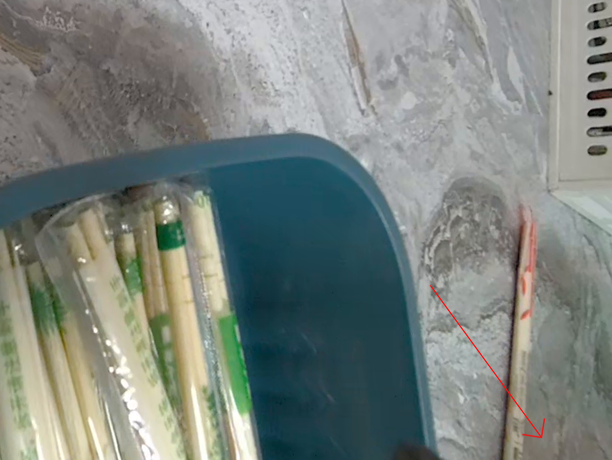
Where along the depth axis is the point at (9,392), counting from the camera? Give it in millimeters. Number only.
132

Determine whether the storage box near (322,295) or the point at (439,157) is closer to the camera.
storage box near (322,295)

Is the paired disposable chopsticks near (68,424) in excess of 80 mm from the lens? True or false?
True.

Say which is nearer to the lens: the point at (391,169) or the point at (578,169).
point at (391,169)

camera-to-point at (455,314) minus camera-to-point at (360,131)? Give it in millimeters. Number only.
68

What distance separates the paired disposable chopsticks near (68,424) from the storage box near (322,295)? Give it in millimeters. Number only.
92

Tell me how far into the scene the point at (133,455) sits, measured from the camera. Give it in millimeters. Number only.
154

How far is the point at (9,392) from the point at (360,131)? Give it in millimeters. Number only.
206

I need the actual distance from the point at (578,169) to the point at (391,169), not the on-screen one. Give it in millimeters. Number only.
198

